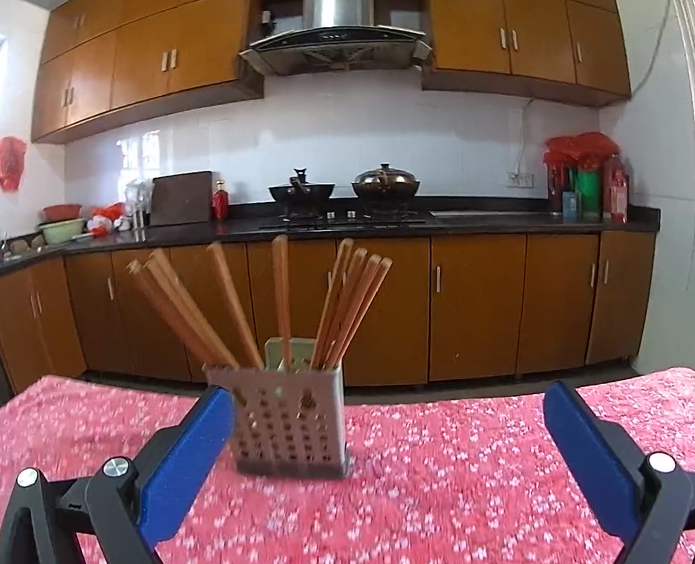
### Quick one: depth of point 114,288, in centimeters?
It's about 164.7 cm away.

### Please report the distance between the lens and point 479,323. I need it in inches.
Around 61.3 in.

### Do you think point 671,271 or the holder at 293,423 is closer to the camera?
The holder at 293,423 is closer.

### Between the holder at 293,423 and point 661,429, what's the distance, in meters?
I'd say 0.480 m.

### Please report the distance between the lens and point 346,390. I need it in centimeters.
Maybe 172.3 cm.

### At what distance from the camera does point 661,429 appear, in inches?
Close to 13.5 in.

